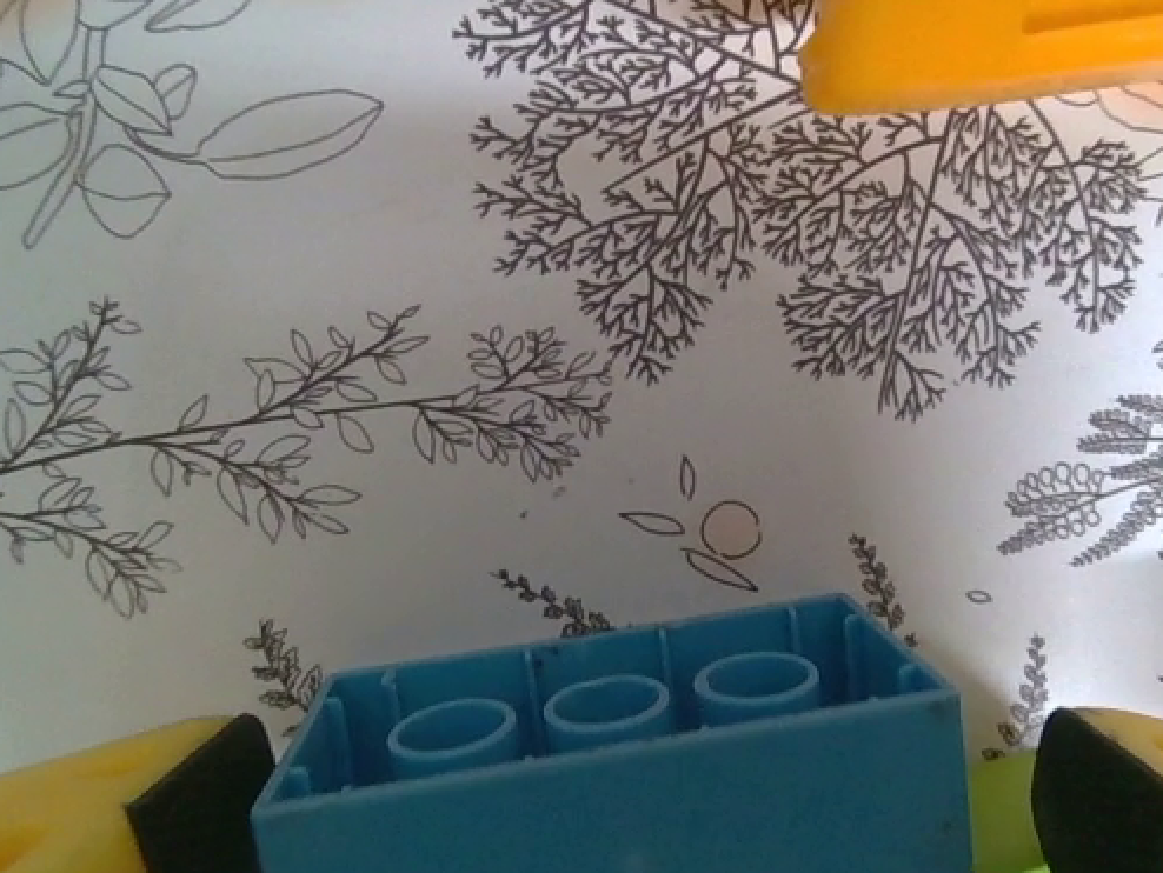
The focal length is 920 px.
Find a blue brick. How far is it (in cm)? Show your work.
Position in the image: (617, 798)
Endpoints: (260, 858), (964, 747)
Apparent size = √((964 - 260)² + (858 - 747)²) = 713 px
Physical size ≈ 6.2 cm
Depth = focal length × physical size / apparent size = 920 × 6.2 / 713 = 8.0 cm
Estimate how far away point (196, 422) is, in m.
0.103
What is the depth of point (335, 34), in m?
0.101
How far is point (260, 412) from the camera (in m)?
0.104
